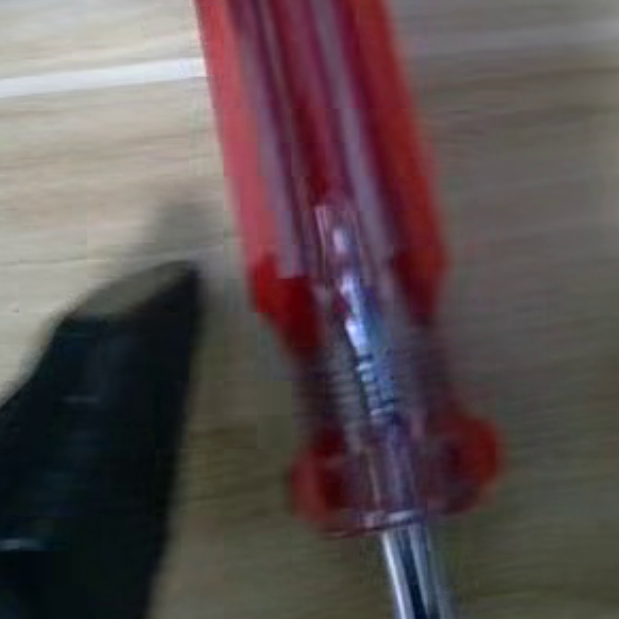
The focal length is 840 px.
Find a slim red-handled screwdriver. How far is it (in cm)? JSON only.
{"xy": [324, 158], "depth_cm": 9.4}
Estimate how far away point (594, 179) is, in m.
0.112
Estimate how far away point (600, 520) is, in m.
0.097
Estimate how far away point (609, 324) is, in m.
0.106
